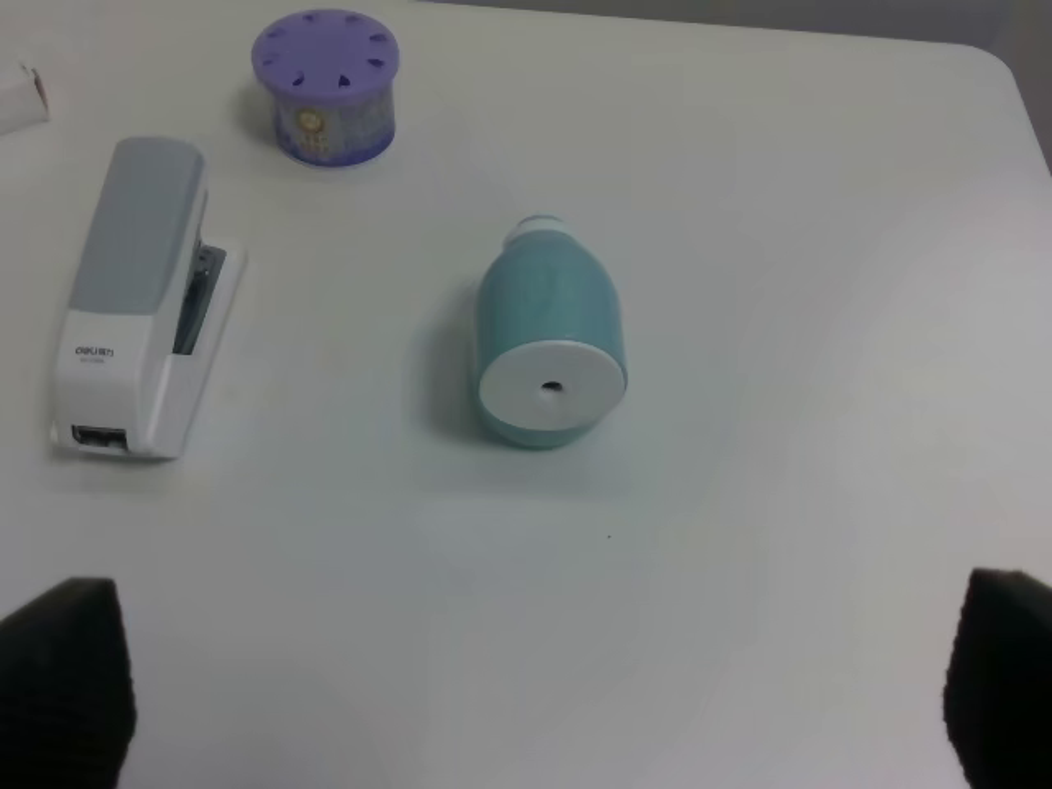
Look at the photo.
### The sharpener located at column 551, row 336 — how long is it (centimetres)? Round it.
~10 cm

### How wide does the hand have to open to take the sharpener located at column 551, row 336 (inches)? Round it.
~2 in

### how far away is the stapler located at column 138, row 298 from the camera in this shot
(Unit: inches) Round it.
~16 in

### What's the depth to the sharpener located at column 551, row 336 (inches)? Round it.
~15 in

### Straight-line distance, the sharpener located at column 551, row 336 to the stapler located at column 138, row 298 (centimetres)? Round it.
~17 cm

